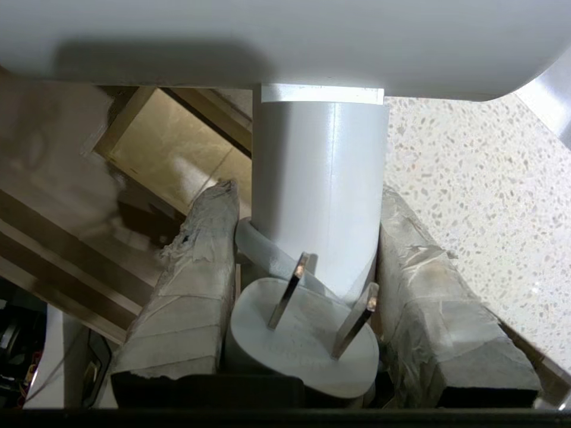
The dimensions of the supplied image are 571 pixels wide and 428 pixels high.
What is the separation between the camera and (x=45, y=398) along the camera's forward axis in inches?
30.57

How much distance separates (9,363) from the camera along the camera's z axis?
0.78 metres

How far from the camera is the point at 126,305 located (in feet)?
2.17

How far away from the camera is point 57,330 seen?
0.79m

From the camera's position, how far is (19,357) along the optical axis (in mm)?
782

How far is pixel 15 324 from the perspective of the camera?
76.9cm

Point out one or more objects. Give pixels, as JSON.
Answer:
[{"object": "white hair dryer", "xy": [319, 172]}]

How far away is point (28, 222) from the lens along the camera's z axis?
638 mm

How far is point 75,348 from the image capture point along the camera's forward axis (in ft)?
2.69
